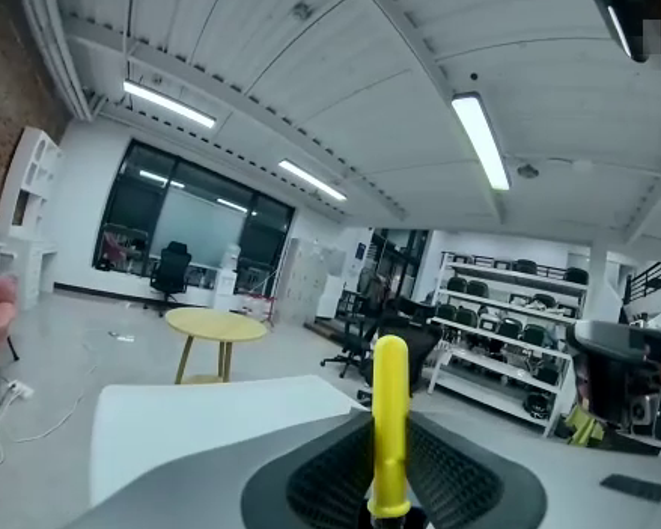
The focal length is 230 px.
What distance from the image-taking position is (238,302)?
4445mm

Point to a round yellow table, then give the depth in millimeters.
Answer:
[217,326], 1271 millimeters

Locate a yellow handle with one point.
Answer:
(389, 416)

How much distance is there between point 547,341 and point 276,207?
571.5 cm

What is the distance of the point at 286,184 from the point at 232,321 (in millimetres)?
4280

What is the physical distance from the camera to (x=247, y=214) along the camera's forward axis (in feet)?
16.43

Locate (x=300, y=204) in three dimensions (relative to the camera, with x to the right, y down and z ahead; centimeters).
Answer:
(-70.0, -137.1, 530.5)

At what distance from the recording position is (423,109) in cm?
190.8

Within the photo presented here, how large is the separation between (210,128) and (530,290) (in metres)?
5.54

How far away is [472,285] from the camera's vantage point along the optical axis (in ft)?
9.29

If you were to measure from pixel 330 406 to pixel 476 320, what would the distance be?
296.0 cm

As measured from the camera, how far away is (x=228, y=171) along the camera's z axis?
4.57m

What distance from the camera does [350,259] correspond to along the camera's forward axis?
19.666 ft

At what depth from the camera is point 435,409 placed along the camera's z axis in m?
2.11

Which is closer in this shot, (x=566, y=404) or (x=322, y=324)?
(x=566, y=404)

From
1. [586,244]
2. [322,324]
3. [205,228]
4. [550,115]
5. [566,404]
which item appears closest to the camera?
[550,115]

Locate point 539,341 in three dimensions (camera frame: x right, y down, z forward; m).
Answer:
(2.518, 0.880, 1.920)

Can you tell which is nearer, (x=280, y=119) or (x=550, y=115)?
(x=550, y=115)

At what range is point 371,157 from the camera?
3.11 metres
